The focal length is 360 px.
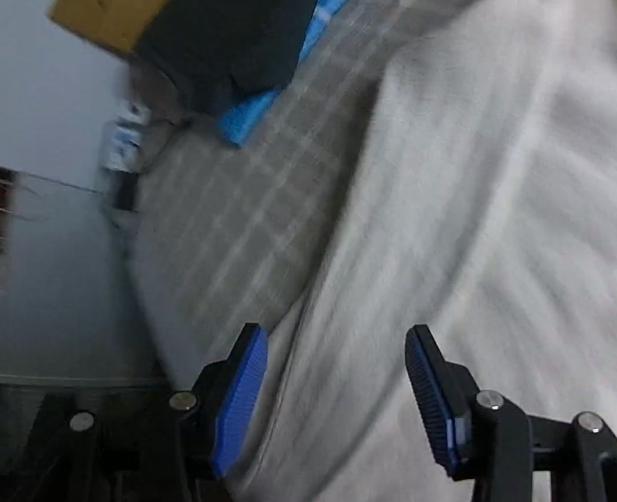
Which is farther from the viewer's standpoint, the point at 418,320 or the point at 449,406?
the point at 418,320

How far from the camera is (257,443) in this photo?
282 millimetres

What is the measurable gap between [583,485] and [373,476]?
194 mm

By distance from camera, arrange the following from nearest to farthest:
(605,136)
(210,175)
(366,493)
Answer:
(605,136)
(366,493)
(210,175)

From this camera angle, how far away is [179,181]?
0.422 meters

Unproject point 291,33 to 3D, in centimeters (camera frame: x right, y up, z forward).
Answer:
(-1.9, 20.2, 29.0)

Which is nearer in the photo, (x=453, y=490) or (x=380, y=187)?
(x=453, y=490)

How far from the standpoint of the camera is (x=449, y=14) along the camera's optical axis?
0.699 ft

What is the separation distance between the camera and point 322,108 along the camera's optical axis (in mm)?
281

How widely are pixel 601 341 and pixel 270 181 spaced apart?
10.80 inches

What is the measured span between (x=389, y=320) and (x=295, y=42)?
25.6cm

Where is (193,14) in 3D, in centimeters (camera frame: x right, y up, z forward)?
(-14.5, 28.3, 34.9)

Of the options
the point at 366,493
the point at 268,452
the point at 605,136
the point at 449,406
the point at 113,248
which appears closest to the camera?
the point at 449,406

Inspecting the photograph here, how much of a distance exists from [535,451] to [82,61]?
0.750m

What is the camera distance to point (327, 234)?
0.856 ft

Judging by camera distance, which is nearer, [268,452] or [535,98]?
[535,98]

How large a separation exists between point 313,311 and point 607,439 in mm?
216

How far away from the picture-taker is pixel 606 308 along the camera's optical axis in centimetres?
13.5

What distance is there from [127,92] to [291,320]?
57.8 cm

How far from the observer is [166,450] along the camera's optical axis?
63mm

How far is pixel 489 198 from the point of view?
0.611 feet

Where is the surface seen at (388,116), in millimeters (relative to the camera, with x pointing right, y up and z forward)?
(56, 96, 238)

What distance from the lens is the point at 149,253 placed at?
45.1 centimetres
